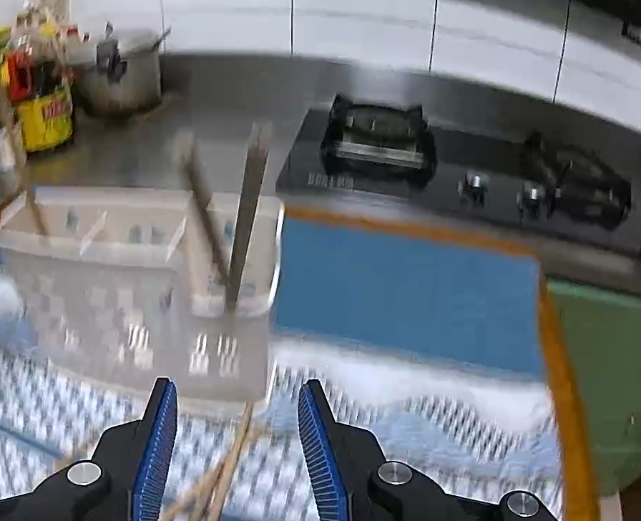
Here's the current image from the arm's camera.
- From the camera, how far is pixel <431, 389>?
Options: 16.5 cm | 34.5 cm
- 34.5 cm
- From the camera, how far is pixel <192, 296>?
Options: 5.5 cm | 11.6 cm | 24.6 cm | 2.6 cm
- 24.6 cm
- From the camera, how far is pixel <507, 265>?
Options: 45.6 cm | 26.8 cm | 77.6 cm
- 45.6 cm
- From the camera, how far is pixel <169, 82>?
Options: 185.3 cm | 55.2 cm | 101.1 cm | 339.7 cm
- 101.1 cm
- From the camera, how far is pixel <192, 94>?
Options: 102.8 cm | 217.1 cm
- 102.8 cm
